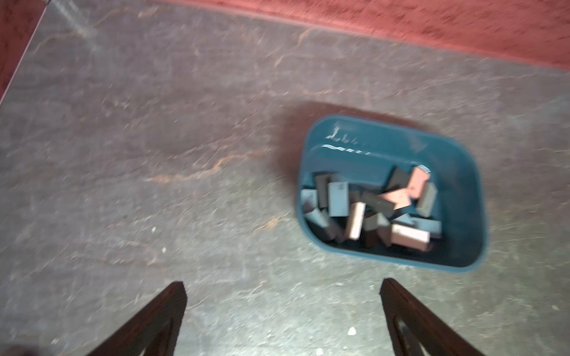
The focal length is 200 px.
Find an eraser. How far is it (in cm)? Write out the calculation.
Pixel: (424, 206)
Edge pixels: (421, 216), (432, 182)
Size in the image = √((432 − 421)² + (216 − 182)²) = 36 px
True size ≈ 5.1 cm
Depth = focal length × true size / size in the image = 200 × 5.1 / 36 = 28.3 cm
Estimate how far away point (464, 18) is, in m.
0.376
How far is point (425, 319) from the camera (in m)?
0.069
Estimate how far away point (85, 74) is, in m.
0.306
